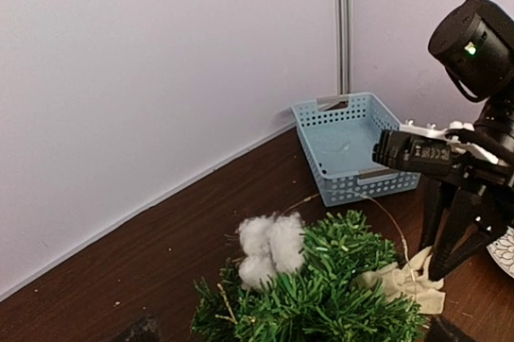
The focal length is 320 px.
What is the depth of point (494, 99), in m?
0.225
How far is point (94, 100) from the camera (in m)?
0.491
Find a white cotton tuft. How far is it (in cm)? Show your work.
Position in the image: (286, 230)
Edges: (270, 243), (303, 242)
Size in the image = √((303 - 270)² + (243 - 242)²) = 33 px
True size ≈ 2.4 cm
Depth = focal length · true size / size in the image = 320 · 2.4 / 33 = 23.3 cm
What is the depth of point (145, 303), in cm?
45.2
